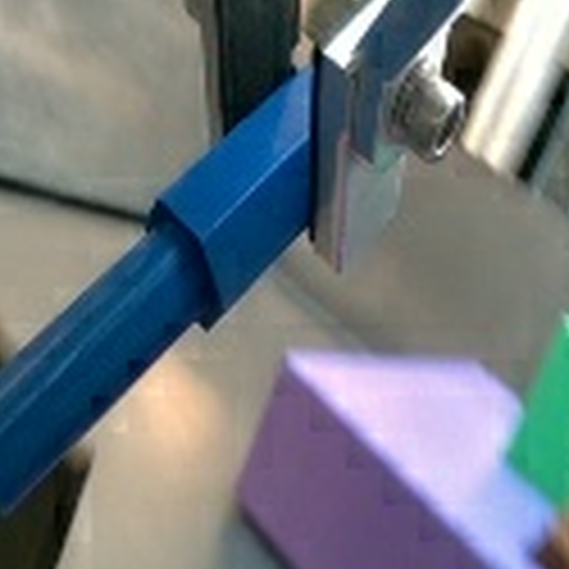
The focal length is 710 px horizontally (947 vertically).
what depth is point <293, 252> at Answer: Roughly 0.635 m.
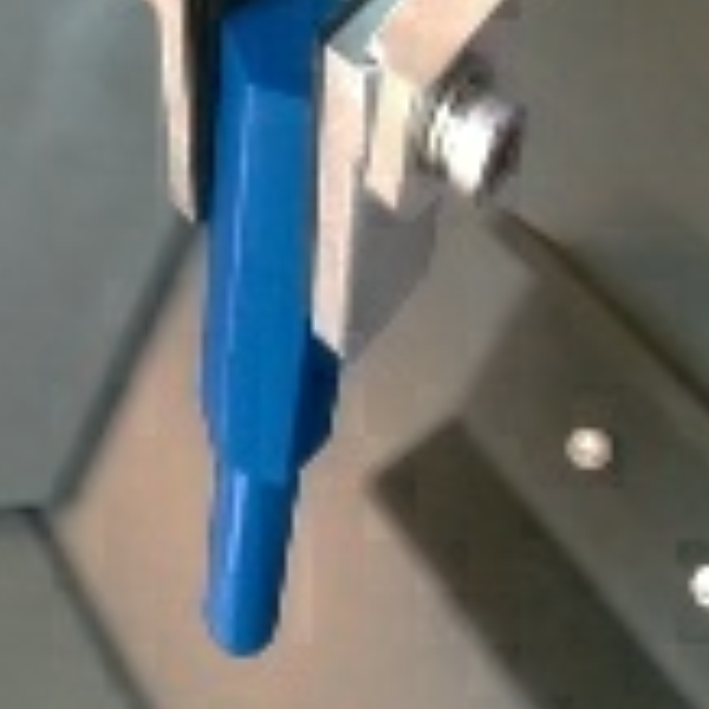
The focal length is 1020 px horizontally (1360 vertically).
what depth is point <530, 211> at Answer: Roughly 0.373 m.
